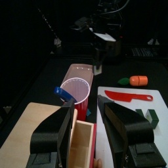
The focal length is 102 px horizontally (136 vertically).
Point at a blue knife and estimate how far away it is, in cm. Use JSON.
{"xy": [64, 94], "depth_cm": 24.4}
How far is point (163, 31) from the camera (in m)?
0.714
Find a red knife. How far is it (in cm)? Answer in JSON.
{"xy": [128, 96], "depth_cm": 42.3}
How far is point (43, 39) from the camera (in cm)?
61.6
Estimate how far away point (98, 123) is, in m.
0.350
